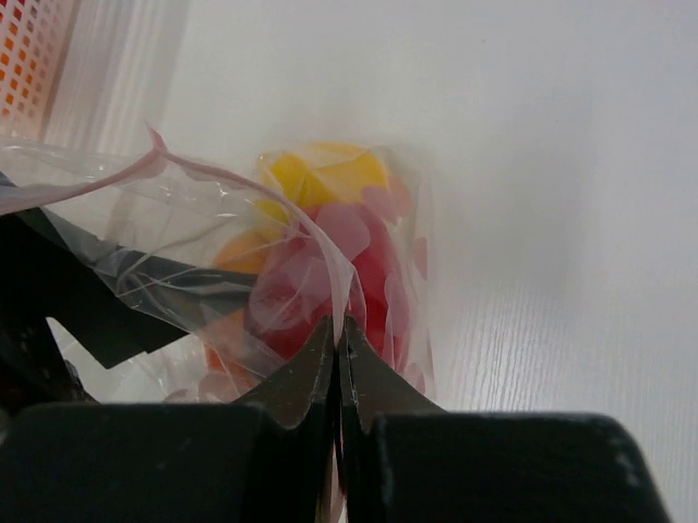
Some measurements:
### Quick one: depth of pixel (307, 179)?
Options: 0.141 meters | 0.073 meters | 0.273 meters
0.273 meters

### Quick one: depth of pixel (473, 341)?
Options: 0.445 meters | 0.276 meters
0.276 meters

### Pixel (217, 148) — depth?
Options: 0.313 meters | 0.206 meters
0.313 meters

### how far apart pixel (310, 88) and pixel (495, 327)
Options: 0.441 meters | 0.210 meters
0.210 meters

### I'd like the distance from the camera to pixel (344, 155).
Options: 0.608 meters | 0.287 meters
0.287 meters

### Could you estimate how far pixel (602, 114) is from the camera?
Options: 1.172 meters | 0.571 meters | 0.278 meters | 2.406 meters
0.278 meters

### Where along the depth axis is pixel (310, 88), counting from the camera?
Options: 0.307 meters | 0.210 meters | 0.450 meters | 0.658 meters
0.307 meters

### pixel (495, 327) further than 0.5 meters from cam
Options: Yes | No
No

